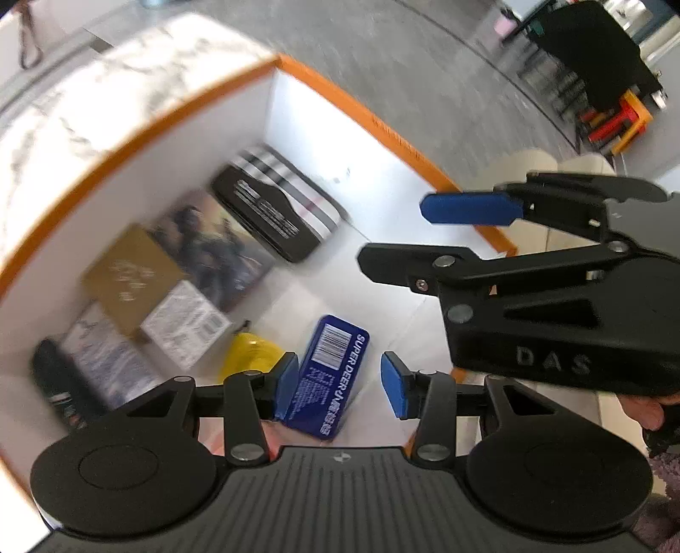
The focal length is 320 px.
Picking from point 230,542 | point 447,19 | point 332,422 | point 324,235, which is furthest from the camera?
point 447,19

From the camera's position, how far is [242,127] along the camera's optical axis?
220mm

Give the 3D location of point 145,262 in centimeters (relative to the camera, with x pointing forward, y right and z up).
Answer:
(17.8, -12.7, 1.4)

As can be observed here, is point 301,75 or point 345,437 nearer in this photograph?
point 301,75

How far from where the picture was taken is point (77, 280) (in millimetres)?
161

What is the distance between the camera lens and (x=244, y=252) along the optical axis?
0.22 meters

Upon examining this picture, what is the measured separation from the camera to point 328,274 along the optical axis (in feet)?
0.86

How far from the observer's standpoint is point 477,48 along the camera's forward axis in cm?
143.9

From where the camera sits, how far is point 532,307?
0.209 feet

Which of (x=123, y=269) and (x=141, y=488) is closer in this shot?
(x=141, y=488)

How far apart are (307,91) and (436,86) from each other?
119.6 cm

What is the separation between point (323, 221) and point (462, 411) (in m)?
0.19

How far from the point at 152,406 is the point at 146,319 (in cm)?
11.6

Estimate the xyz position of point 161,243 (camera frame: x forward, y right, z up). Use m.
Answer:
(0.204, -0.131, 0.029)

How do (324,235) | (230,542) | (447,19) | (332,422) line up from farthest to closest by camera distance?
1. (447,19)
2. (324,235)
3. (332,422)
4. (230,542)

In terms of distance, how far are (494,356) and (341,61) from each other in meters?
1.23

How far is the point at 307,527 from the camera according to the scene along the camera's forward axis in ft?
0.13

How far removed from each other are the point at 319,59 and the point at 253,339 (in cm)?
112.1

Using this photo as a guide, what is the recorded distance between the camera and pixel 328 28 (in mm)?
1037

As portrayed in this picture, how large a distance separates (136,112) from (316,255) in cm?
26.0

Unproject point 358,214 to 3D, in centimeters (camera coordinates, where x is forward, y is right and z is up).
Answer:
(27.8, 1.5, 6.2)

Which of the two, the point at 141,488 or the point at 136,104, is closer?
the point at 141,488

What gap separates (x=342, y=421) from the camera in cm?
22.8
